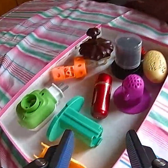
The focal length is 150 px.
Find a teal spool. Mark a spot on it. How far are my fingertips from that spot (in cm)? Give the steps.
Where the fingertips would meet: at (100, 134), depth ≈ 12.9 cm
Teal spool: at (76, 121), depth ≈ 18.1 cm
Forward = object depth - fingertip depth = 18.1 - 12.9 = 5.2 cm
Right of the fingertips ≈ -3.0 cm
Down from the fingertips ≈ -0.2 cm
Straight-line distance = sqrt(forward^2 + right^2 + down^2) = sqrt(5.2^2 + (-3.0)^2 + (-0.2)^2) = 6.0 cm
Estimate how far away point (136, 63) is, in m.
0.235
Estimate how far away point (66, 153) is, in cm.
9.1
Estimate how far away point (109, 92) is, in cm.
22.4
